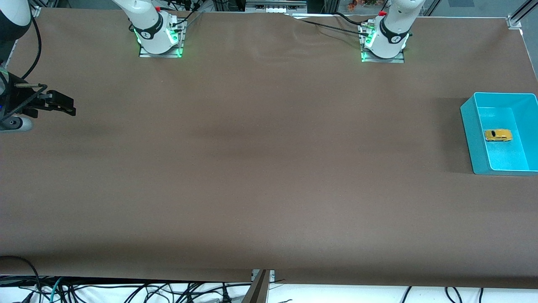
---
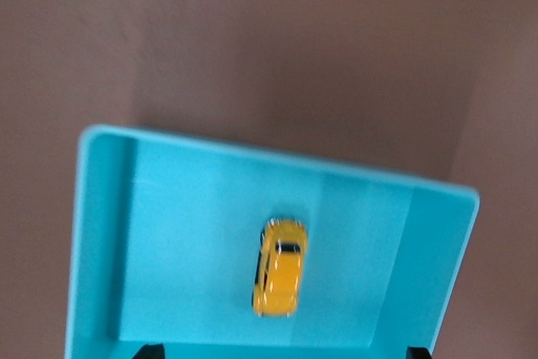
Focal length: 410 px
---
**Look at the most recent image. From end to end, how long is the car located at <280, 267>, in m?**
0.101 meters

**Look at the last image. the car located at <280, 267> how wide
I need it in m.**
0.043 meters

